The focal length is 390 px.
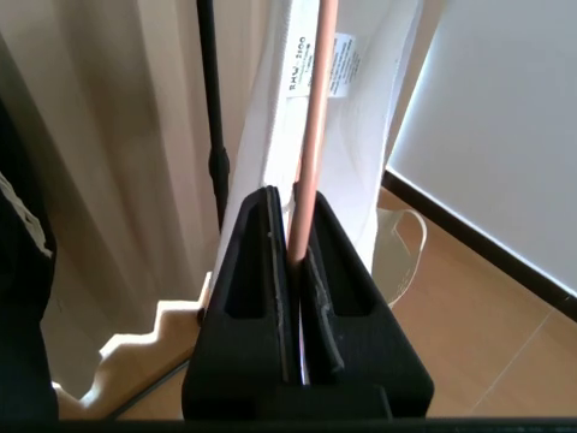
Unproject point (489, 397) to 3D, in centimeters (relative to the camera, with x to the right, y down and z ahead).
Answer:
(58.7, 53.1, 120.2)

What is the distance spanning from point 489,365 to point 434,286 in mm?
301

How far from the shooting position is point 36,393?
461mm

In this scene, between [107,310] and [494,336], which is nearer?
[107,310]

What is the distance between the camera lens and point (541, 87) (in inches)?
45.51

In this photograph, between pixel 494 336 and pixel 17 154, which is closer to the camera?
pixel 17 154

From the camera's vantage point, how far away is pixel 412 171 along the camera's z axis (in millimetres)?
1628

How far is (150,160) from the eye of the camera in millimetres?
829

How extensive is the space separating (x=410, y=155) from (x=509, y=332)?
0.713 metres

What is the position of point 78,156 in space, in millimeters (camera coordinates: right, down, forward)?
(-391, -111, 698)

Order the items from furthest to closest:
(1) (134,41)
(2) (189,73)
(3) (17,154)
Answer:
(2) (189,73) → (1) (134,41) → (3) (17,154)

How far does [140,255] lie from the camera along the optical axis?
1.033m

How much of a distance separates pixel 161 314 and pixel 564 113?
133.8cm

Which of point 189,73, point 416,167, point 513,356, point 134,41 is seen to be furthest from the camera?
point 416,167

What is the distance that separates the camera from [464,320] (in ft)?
4.518

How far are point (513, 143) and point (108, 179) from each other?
3.887 ft

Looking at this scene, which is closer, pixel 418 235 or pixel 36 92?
pixel 36 92

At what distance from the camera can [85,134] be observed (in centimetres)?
70.1

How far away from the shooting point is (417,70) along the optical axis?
1.391 m

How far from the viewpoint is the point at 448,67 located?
132.8 cm

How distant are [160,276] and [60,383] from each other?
37.7 centimetres

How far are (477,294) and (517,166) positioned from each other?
46.6cm

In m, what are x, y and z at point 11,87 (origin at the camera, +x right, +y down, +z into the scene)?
(-0.412, -0.192, 0.545)
